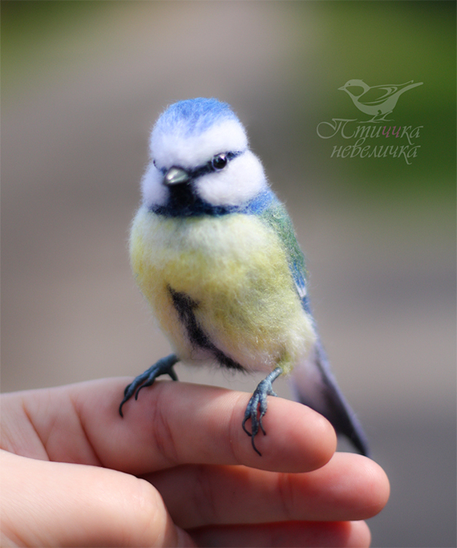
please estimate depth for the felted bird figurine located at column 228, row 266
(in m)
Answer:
0.103 m
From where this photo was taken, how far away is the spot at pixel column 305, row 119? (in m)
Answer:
0.136 m
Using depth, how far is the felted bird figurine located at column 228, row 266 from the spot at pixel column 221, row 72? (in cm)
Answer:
5.7 cm
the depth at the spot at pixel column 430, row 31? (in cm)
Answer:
14.1 cm
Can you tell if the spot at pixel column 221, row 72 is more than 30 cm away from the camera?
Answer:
no
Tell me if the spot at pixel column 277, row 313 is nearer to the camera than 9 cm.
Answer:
no
